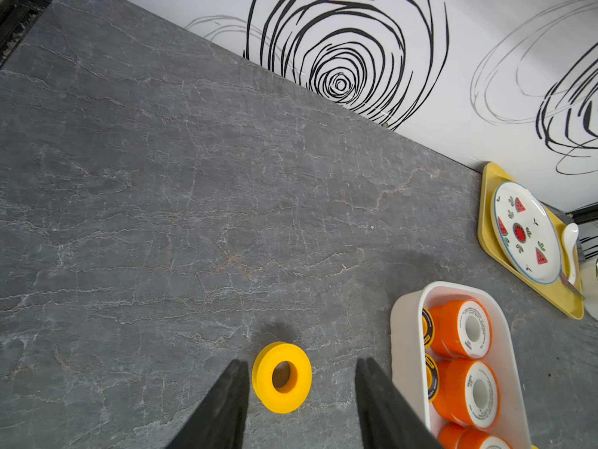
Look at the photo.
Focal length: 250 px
Must the end effector translate rightward to align with the box at pixel 409,346?
Yes.

How far away along the pointing direction is the box at pixel 409,346 from the gripper fingertips, in cm? Number only.
14.2

